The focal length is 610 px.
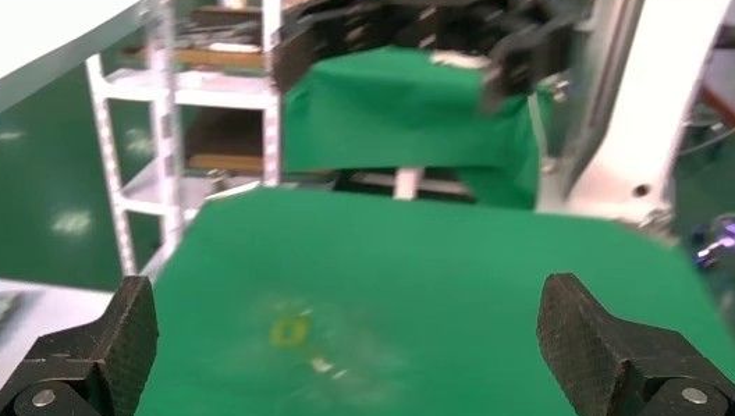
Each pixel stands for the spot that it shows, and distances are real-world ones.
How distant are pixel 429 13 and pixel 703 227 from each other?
2.414 m

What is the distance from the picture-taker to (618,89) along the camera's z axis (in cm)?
171.7

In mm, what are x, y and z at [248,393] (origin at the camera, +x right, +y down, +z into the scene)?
(-95, 147, 466)

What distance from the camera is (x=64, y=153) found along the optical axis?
244.7cm

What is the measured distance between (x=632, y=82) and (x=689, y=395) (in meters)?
1.753

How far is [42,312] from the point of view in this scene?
0.631 meters

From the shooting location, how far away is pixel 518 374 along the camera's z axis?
1.707ft

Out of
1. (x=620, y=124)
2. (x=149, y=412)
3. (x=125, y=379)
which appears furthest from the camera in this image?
(x=620, y=124)

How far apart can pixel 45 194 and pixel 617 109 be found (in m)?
1.947

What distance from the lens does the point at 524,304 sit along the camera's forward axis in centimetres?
60.6

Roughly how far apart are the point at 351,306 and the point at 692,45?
1.406m

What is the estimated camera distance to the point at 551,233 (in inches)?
28.57

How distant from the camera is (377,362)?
512 millimetres

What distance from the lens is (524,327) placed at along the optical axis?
1.889 feet

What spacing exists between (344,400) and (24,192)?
83.72 inches

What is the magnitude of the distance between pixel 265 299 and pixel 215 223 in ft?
0.481

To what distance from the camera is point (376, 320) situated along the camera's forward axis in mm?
558

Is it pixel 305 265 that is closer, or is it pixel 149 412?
pixel 149 412

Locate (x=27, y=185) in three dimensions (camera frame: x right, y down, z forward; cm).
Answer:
(-130.9, -8.9, 221.3)

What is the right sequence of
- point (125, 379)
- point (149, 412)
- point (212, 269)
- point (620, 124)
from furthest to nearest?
point (620, 124) > point (212, 269) > point (149, 412) > point (125, 379)

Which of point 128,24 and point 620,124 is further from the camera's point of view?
point 620,124

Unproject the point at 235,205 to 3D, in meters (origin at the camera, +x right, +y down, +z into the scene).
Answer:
(-0.156, -0.003, 0.706)
